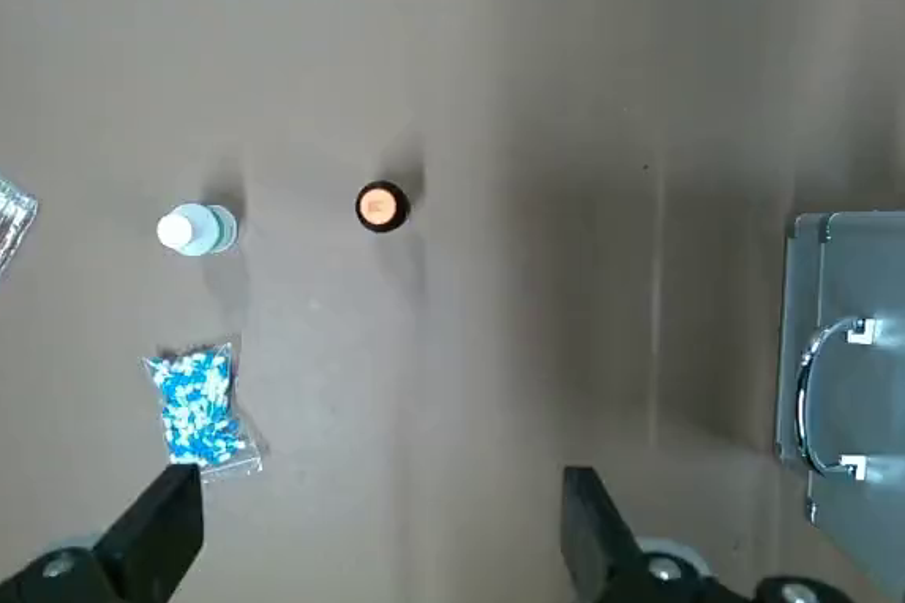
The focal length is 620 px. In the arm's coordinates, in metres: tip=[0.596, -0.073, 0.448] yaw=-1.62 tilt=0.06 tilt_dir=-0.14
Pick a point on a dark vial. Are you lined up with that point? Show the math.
Dark vial: pixel (381, 209)
Going straight down, the gripper lands at: (415, 295)
Offset right in the image ≈ -0.026 m
Offset up in the image ≈ 0.082 m
Image right, in the arm's axes = (cos(yaw), sin(yaw)) = (cos(-1.62), sin(-1.62)) = (-0.049, -0.999)
Image up, in the arm's axes = (-sin(yaw), cos(yaw)) = (0.999, -0.049)
Move = offset right × image right + offset up × image up = -0.026 × (-0.049, -0.999) + 0.082 × (0.999, -0.049) = (0.083, 0.022) m
Goal = tip + move = (0.596, -0.073) + (0.083, 0.022) = (0.679, -0.051) m
Distance to move = √(0.083² + 0.022²) = 0.086 m
Lined up (within 0.02 m)? 0.086 ≥ 0.02, so no
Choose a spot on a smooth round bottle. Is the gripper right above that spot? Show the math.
Smooth round bottle: pixel (198, 231)
Going straight down, the gripper lands at: (415, 295)
Offset right in the image ≈ -0.185 m
Offset up in the image ≈ 0.064 m
Image right, in the arm's axes = (cos(yaw), sin(yaw)) = (cos(-1.62), sin(-1.62)) = (-0.049, -0.999)
Image up, in the arm's axes = (-sin(yaw), cos(yaw)) = (0.999, -0.049)
Move = offset right × image right + offset up × image up = -0.185 × (-0.049, -0.999) + 0.064 × (0.999, -0.049) = (0.073, 0.182) m
Goal = tip + move = (0.596, -0.073) + (0.073, 0.182) = (0.669, 0.109) m
Distance to move = √(0.073² + 0.182²) = 0.196 m
Lined up (within 0.02 m)? 0.196 ≥ 0.02, so no
